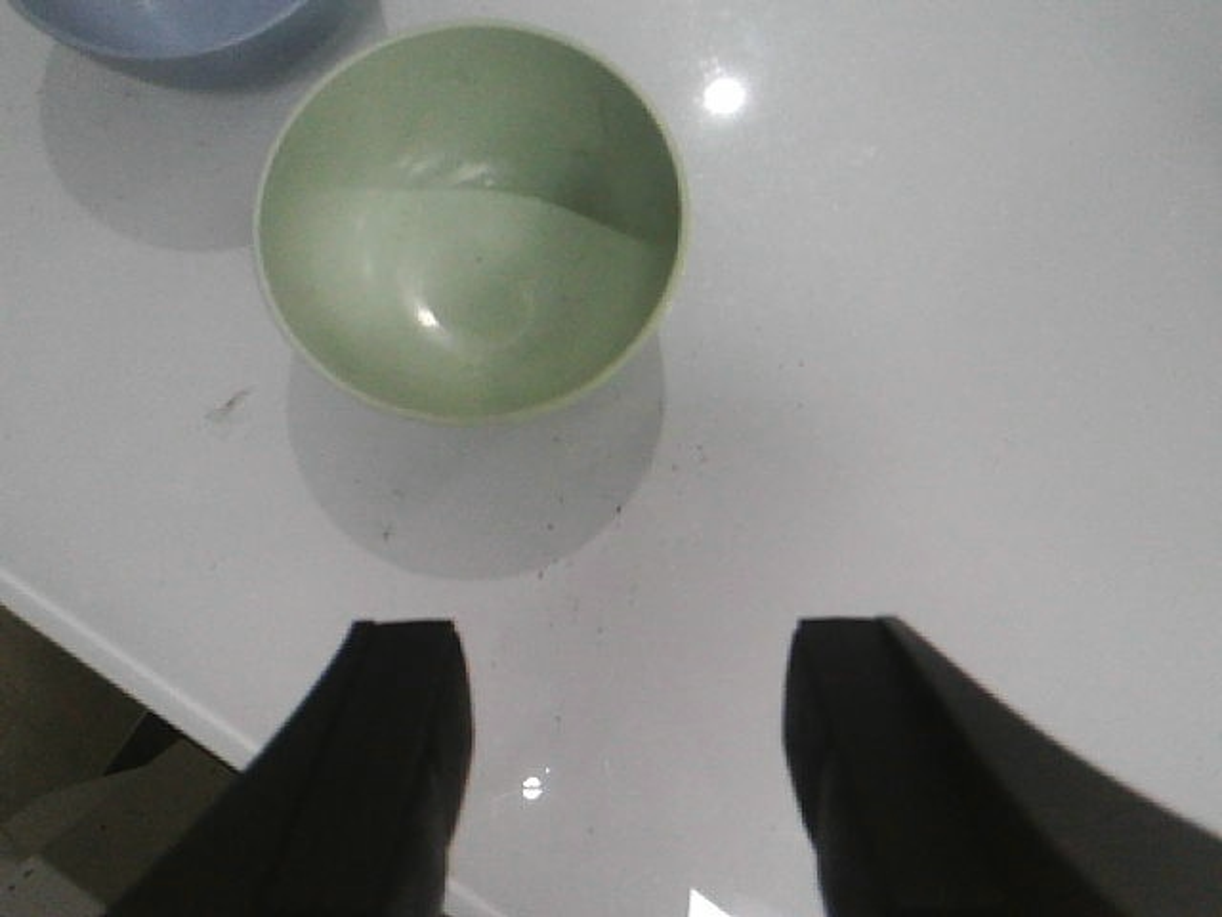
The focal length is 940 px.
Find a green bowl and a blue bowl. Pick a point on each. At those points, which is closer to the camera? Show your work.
Green bowl: at (468, 218), depth ≈ 33.5 cm
Blue bowl: at (159, 39), depth ≈ 37.3 cm
Comparison: 33.5 < 37.3
Closer to the camera: green bowl
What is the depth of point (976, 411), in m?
0.334
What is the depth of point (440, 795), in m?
0.096
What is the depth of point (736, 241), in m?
0.349
